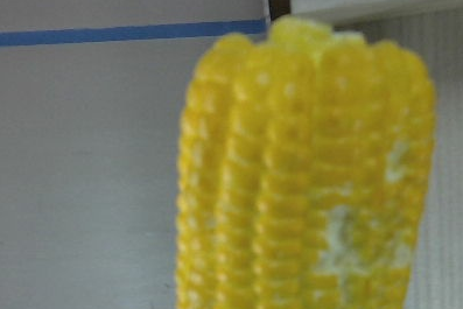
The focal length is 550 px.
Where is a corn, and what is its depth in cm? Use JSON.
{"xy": [307, 144], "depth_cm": 9.4}
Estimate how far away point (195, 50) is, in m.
0.413
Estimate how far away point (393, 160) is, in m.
0.098
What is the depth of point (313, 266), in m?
0.102
